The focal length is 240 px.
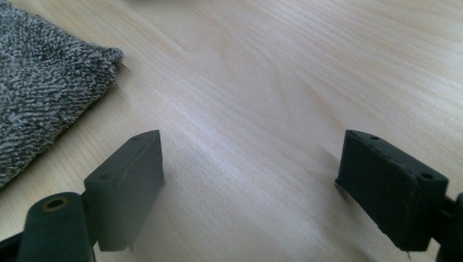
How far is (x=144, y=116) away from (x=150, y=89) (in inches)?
0.65

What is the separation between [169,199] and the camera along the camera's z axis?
0.099 metres

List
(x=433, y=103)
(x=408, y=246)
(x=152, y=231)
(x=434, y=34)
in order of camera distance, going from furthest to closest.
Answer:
(x=434, y=34) > (x=433, y=103) > (x=152, y=231) > (x=408, y=246)

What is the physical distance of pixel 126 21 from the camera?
15.5cm

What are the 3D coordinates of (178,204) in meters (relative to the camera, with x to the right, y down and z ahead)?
(-0.022, 0.030, 0.097)

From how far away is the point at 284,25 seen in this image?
151 mm

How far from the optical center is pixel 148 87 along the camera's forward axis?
0.419 feet

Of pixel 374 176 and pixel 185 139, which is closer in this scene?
pixel 374 176

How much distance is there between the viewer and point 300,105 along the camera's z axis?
0.398 ft

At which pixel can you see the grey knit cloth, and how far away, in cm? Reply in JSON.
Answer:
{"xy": [44, 82], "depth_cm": 10.2}

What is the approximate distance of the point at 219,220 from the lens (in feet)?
0.310

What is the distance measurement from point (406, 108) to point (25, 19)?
18.9 cm

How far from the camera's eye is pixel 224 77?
0.131 meters

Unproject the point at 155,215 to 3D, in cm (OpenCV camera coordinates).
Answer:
(-3.0, 3.4, 9.5)

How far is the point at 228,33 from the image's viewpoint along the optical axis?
148 mm

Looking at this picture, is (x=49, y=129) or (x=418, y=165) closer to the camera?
(x=418, y=165)

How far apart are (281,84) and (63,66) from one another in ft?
0.344

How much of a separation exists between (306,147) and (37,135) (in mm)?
117
